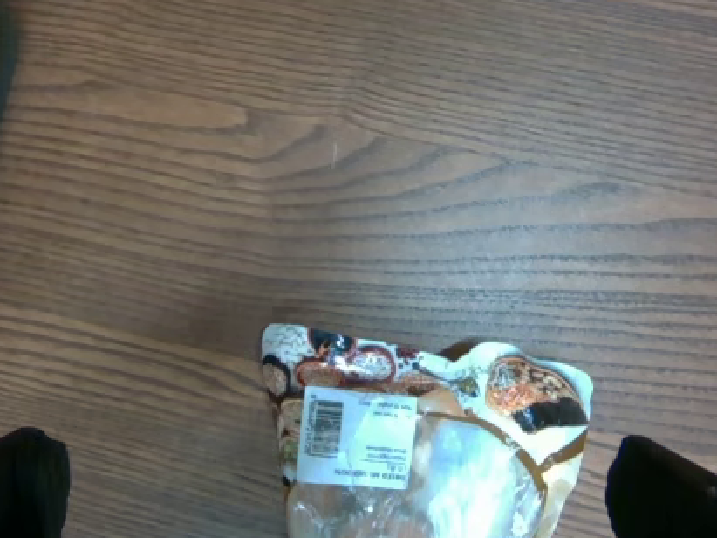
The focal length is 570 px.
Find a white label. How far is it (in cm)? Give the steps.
Position in the image: (356, 425)
Endpoints: (300, 433), (413, 445)
Size in the image = √((413 − 300)² + (445 − 433)²) = 114 px
True size ≈ 4.8 cm
Distance = focal length × true size ÷ size in the image = 570 × 4.8 ÷ 114 = 24.0 cm
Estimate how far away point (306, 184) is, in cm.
28.1
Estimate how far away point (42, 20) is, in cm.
29.3
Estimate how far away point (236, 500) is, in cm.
27.3
